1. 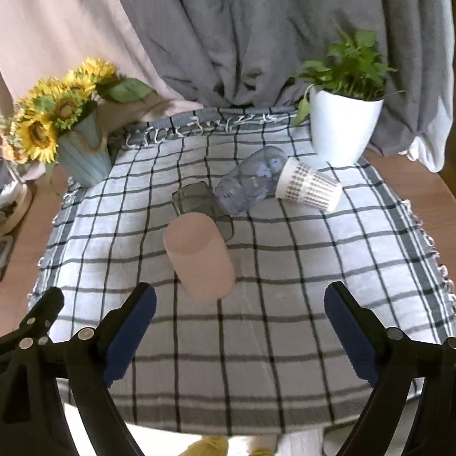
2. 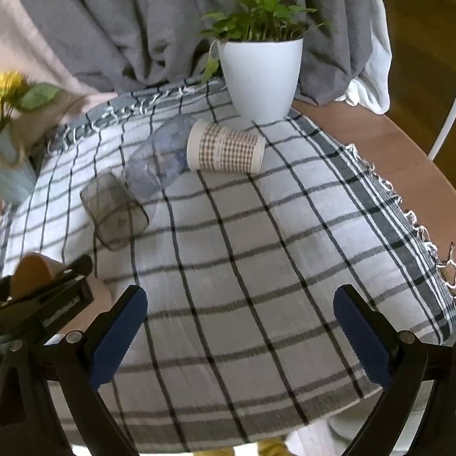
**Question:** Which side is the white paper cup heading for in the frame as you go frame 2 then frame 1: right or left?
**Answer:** right

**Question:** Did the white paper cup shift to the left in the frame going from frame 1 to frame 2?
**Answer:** yes

